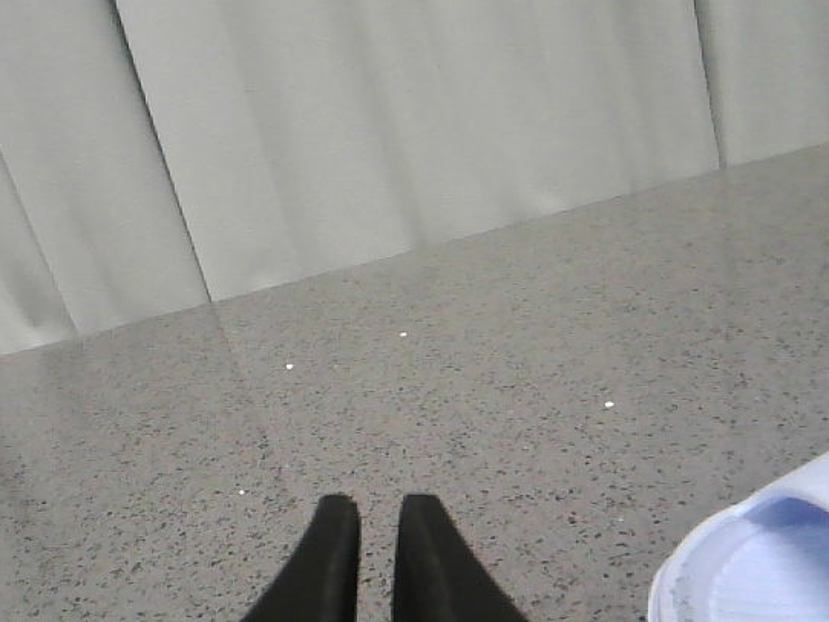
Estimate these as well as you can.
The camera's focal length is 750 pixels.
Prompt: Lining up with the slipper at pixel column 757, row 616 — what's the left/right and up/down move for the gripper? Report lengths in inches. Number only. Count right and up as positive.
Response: [3.5, -2.1]

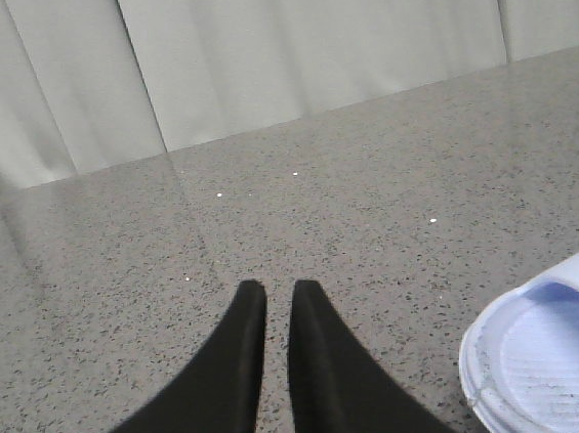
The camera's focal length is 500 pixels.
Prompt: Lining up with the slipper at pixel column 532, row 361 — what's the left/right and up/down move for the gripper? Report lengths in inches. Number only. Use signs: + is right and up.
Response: [3.5, -2.1]

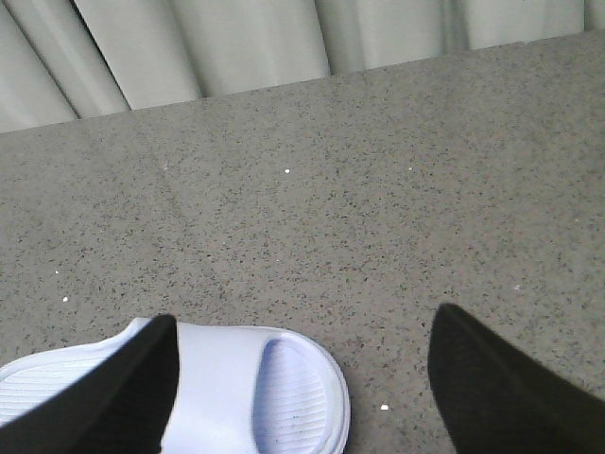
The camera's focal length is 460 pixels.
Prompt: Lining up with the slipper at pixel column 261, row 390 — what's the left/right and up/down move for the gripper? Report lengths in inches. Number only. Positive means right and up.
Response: [-1.0, -4.4]

